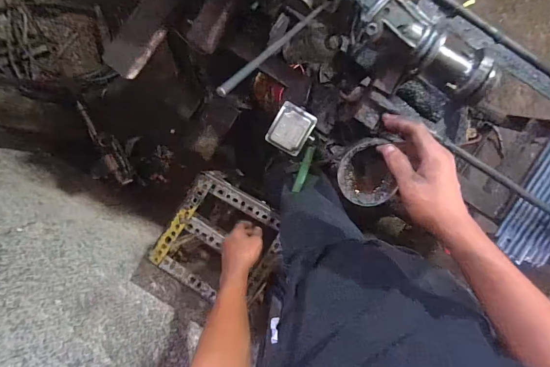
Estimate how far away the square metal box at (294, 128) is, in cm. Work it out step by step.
Opposite edges: (303, 109), (280, 149)
Real size ≈ 9.1 cm
Apparent size = √((303 - 280)² + (149 - 109)²) = 46 px
Focal length ≈ 320 px
Depth = focal length × real size / apparent size = 320 × 9.1 / 46 = 63.3 cm
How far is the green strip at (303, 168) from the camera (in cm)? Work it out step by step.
Opposite edges: (312, 144), (295, 192)
Real size ≈ 10.5 cm
Apparent size = √((312 - 295)² + (192 - 144)²) = 51 px
Depth = focal length × real size / apparent size = 320 × 10.5 / 51 = 65.9 cm
